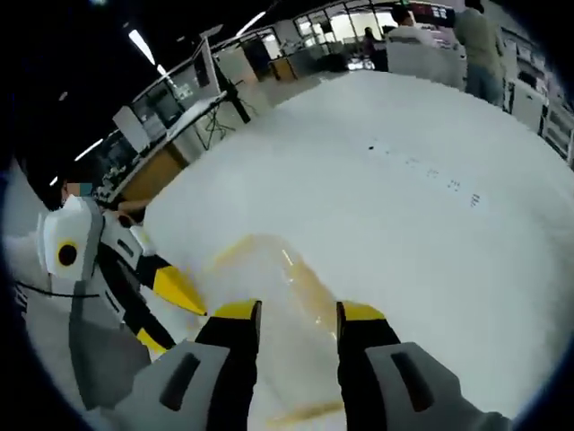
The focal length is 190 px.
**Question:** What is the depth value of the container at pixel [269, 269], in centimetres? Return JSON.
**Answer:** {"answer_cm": 25.0}

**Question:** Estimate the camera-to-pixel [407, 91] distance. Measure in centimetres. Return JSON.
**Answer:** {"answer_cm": 45.9}

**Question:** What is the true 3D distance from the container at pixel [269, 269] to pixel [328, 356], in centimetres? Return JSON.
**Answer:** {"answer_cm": 13.7}

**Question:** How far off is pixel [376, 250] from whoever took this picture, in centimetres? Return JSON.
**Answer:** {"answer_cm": 21.6}

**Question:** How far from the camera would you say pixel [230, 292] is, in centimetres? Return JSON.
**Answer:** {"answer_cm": 24.7}

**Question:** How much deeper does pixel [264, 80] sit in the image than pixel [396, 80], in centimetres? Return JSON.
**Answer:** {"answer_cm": 435.3}

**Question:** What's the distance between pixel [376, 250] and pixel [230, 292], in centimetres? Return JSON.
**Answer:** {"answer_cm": 20.6}

